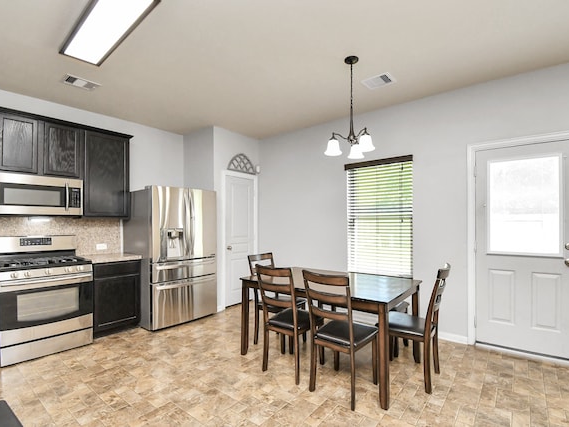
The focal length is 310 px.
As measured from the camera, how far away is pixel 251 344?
3474mm

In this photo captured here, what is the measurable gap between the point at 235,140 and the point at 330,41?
9.23ft

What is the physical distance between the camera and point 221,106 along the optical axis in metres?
3.98

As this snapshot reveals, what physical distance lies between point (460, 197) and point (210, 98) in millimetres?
3069

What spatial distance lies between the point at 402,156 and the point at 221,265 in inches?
119

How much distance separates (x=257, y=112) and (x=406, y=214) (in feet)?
7.65

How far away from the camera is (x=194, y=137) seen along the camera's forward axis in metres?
5.09

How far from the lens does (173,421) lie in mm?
2139

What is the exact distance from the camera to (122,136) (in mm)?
4142

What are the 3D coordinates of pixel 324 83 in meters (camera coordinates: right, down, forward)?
(0.43, -1.37, 3.29)

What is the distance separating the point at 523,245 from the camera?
3.03 meters

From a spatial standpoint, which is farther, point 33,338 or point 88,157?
point 88,157

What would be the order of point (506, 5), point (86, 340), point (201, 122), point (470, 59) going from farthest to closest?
point (201, 122) → point (86, 340) → point (470, 59) → point (506, 5)

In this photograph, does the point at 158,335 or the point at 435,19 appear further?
the point at 158,335

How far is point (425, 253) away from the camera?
11.9 ft

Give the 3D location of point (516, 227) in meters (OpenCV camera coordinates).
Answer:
(2.34, 0.14, 3.07)

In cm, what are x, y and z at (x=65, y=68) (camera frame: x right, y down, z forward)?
(-205, -136, 301)

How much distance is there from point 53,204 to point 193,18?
2664mm

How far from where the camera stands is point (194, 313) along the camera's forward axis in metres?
4.31

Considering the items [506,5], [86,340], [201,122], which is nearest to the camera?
[506,5]

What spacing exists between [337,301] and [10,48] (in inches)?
132

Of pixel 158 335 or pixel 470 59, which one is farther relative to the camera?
pixel 158 335

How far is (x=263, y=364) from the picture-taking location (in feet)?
9.27
